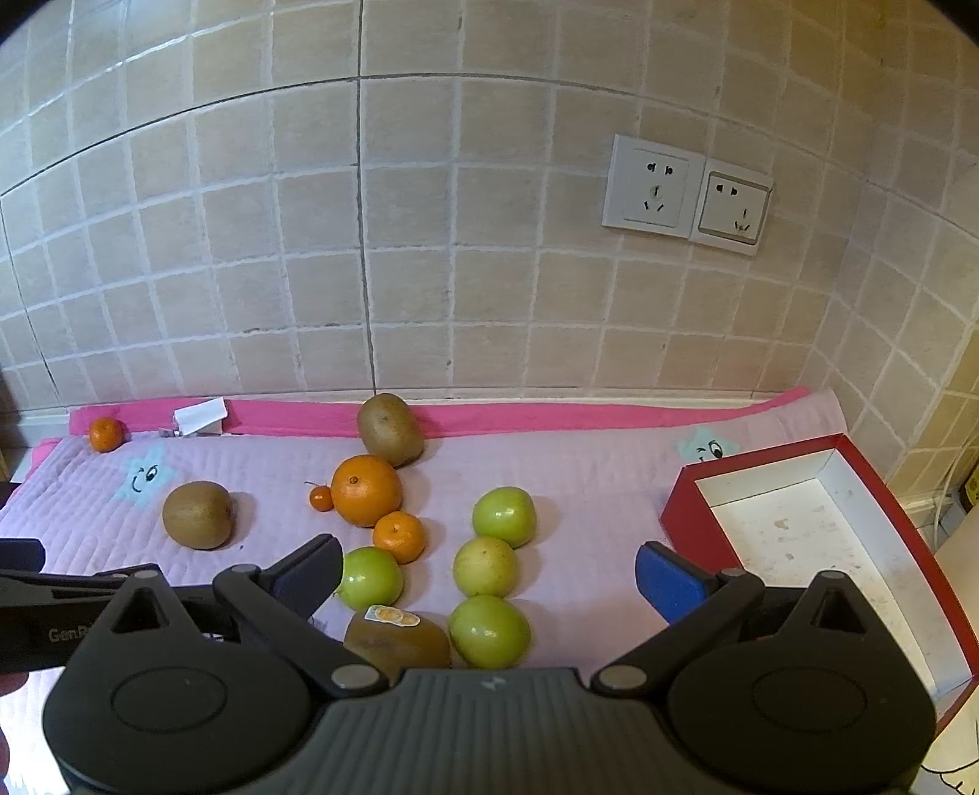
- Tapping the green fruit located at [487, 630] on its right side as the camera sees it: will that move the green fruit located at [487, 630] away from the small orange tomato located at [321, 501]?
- no
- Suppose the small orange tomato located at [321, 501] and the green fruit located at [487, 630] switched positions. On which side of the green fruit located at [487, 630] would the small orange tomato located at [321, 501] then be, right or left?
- right
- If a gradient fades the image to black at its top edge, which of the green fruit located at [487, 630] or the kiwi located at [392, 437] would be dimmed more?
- the kiwi
